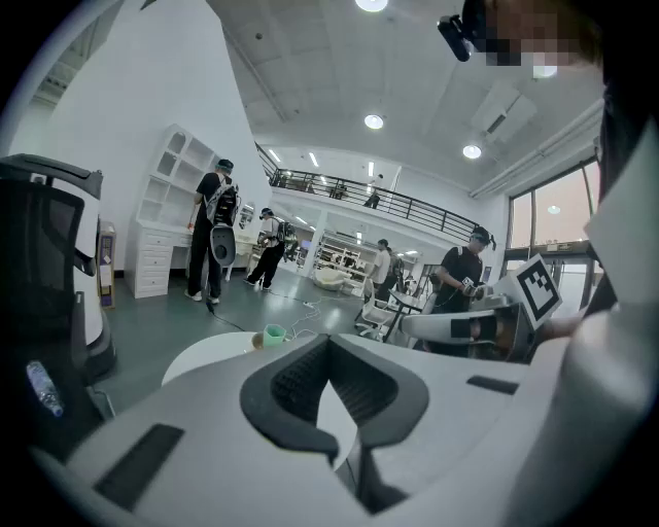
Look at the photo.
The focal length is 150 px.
Assess if the spot at (311, 140) is at a larger distance from the camera than the spot at (373, 312). Answer in JSON. Answer: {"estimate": true}
Please compare the spot at (317, 132) and the spot at (309, 164) and say which is nearer to the camera. Answer in JSON. Answer: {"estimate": "spot at (317, 132)"}
Tell me the distance from the camera to the spot at (358, 217). Use m. Answer in JSON. Answer: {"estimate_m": 4.74}
How far off is the spot at (280, 179) from the spot at (311, 140)? Use m. Answer in JSON. Answer: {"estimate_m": 1.92}
the spot at (443, 147) vs the spot at (280, 179), which is further away
Answer in JSON. Answer: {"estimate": "spot at (280, 179)"}
